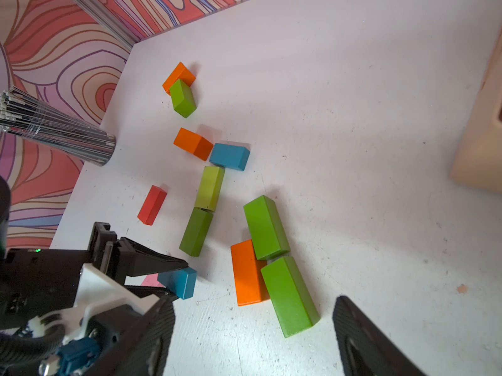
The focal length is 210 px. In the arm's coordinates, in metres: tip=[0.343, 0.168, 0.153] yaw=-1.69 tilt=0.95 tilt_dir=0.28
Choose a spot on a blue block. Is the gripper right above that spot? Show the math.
Blue block: at (181, 282)
Going straight down, the gripper lands at: (323, 292)
Gap right in the picture: about -0.163 m
Gap up in the picture: about 0.007 m
Picture right, in the arm's axes = (cos(yaw), sin(yaw)) = (cos(-1.69), sin(-1.69)) = (-0.119, -0.993)
Picture up, in the arm's axes = (-sin(yaw), cos(yaw)) = (0.993, -0.119)
Move = gap right * picture right + gap up * picture up = -0.163 * (-0.119, -0.993) + 0.007 * (0.993, -0.119) = (0.026, 0.161) m
Goal = tip + move = (0.343, 0.168) + (0.026, 0.161) = (0.369, 0.329) m
Length of the move = sqrt(0.026^2 + 0.161^2) = 0.163 m
Lined up (within 0.02 m)? 0.163 >= 0.02, so no
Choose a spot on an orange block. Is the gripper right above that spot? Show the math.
Orange block: at (192, 143)
Going straight down, the gripper lands at: (323, 292)
Gap right in the picture: about -0.172 m
Gap up in the picture: about 0.194 m
Picture right, in the arm's axes = (cos(yaw), sin(yaw)) = (cos(-1.69), sin(-1.69)) = (-0.119, -0.993)
Picture up, in the arm's axes = (-sin(yaw), cos(yaw)) = (0.993, -0.119)
Move = gap right * picture right + gap up * picture up = -0.172 * (-0.119, -0.993) + 0.194 * (0.993, -0.119) = (0.213, 0.148) m
Goal = tip + move = (0.343, 0.168) + (0.213, 0.148) = (0.556, 0.316) m
Length of the move = sqrt(0.213^2 + 0.148^2) = 0.259 m
Lined up (within 0.02 m)? 0.259 >= 0.02, so no
